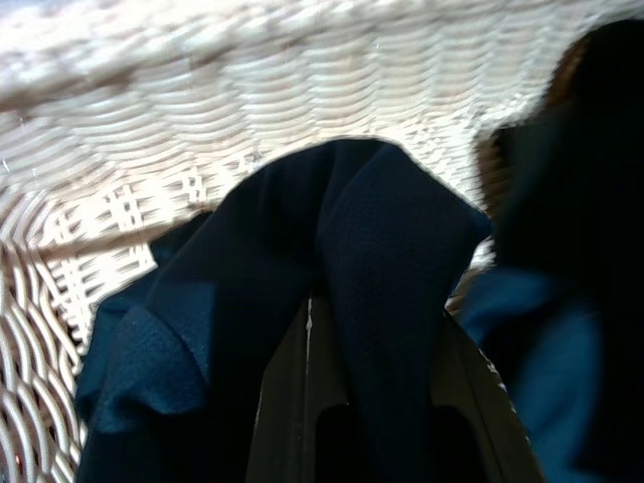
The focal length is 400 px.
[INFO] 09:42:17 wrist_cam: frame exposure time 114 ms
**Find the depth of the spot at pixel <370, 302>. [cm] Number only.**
7.5

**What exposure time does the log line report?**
The log line reports an exposure time of 114 ms.

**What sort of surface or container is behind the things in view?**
They are in front of a white woven wicker surface, which looks like a basket or a chair.

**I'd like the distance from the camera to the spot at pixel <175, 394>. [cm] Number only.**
8.0

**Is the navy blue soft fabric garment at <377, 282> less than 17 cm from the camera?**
Yes.

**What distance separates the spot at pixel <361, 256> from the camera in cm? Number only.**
7.9

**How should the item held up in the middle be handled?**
Gently, without snagging or pulling it

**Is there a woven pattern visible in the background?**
Yes, there is

